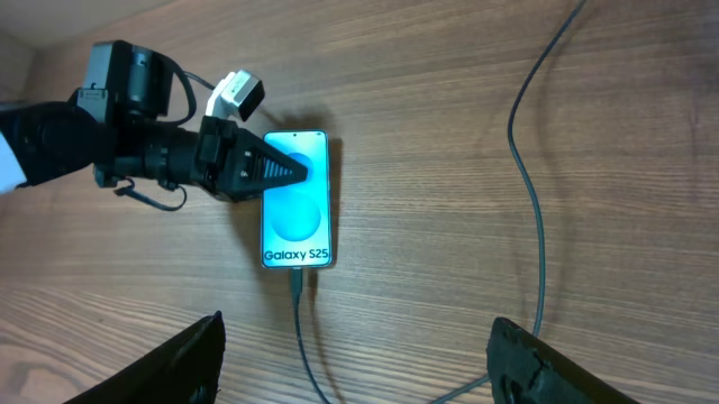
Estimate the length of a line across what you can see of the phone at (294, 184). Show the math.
True size ≈ 14.3 cm
Endpoints: (293, 132), (297, 267)
Size in the image = √((297 - 293)² + (267 - 132)²) = 135 px
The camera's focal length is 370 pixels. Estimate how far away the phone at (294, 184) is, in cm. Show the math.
Distance from the camera = focal length · true size / size in the image = 370 · 14.3 / 135 = 39.2 cm
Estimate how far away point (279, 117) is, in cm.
45.3
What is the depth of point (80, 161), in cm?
29.5
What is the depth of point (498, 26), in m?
0.364
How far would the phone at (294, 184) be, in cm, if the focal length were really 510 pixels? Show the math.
Distance from the camera = focal length · true size / size in the image = 510 · 14.3 / 135 = 54.0 cm
